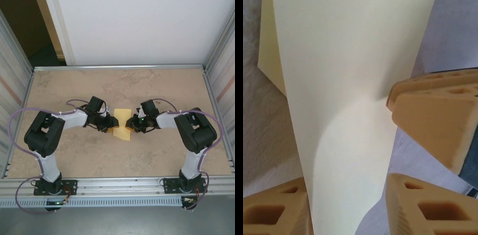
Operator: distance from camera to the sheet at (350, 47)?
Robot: 10.6 cm
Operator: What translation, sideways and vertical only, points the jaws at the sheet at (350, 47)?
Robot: right by 0.0 cm, up by 4.2 cm
